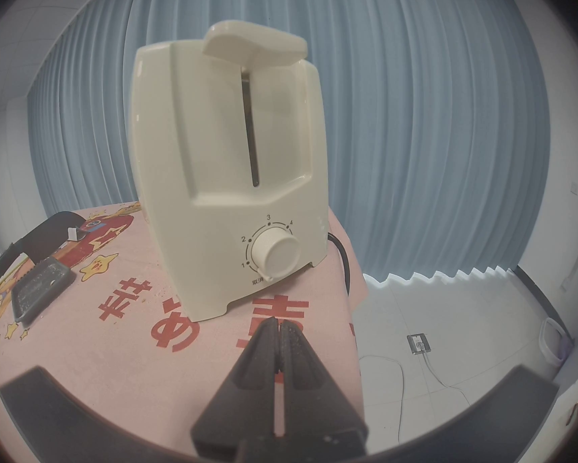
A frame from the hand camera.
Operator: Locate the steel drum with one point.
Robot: can't see any steel drum
